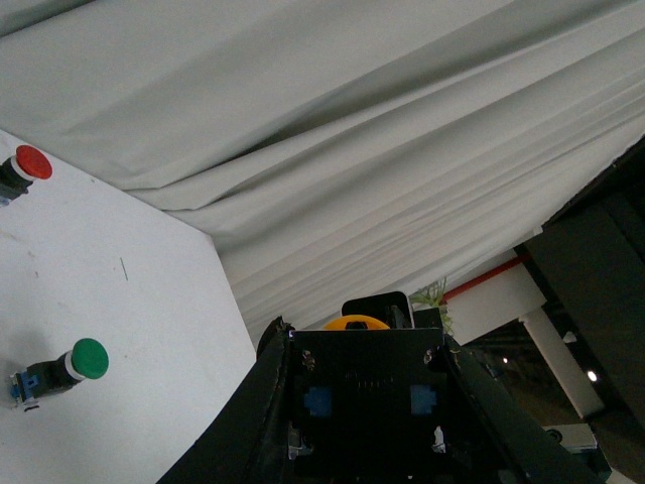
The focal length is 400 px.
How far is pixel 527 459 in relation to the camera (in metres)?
0.062

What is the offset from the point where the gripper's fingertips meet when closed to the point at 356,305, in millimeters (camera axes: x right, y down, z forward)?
(12, 16, 162)

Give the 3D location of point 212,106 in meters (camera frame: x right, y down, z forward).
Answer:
(-0.160, -0.201, 0.572)

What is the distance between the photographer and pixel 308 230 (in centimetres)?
100.8

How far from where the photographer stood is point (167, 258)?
73.3 cm

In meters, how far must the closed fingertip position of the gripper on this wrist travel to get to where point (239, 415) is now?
0.041

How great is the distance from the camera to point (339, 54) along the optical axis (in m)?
0.569

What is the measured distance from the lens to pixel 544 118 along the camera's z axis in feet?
3.162

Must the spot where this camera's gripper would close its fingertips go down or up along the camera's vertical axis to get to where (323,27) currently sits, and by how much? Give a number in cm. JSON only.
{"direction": "up", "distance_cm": 30.6}

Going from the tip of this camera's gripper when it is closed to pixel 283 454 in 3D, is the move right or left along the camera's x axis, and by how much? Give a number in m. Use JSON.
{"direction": "left", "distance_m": 0.017}

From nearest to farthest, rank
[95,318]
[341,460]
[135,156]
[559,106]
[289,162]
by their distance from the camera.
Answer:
[341,460], [95,318], [135,156], [289,162], [559,106]

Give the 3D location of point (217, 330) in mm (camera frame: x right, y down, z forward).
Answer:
(-210, 163, 790)

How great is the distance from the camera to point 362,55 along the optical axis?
58.6cm

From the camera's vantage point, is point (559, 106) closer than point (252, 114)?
No

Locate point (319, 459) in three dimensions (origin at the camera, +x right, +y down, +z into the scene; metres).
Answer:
(-0.001, 0.043, 0.082)

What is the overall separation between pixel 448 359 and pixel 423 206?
1.131m

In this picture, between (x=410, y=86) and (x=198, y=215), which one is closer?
(x=410, y=86)

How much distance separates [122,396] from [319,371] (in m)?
0.482

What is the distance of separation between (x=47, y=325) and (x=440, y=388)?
46.6 centimetres

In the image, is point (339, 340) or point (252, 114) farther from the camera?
point (252, 114)

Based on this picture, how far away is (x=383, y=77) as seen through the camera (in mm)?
661

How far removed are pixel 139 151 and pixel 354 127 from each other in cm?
37.8

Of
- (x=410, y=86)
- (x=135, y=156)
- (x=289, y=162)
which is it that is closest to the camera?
(x=135, y=156)

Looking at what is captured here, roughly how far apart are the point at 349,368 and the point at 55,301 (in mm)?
475

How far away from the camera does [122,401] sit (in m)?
0.471

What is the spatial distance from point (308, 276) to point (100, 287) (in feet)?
2.542

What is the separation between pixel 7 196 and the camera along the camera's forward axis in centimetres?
41.6
